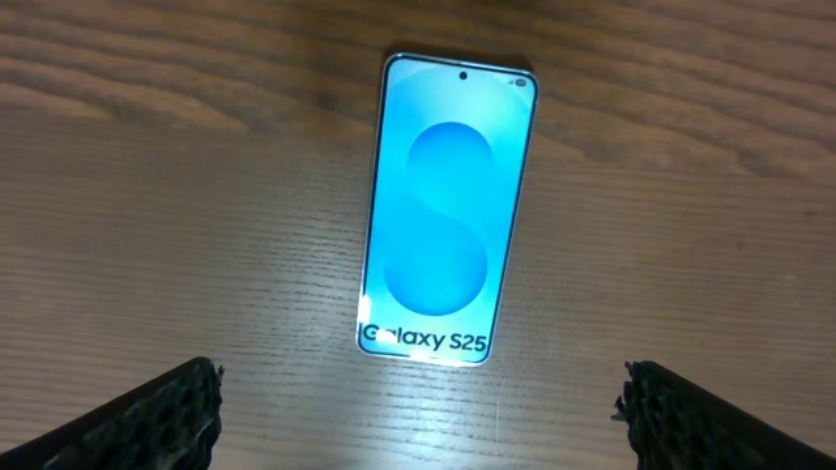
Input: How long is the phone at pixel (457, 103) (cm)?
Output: Looks like 14.6 cm.
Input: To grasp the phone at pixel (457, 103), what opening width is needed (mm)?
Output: 68 mm or so.
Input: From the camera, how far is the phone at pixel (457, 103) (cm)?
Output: Its depth is about 18.8 cm.
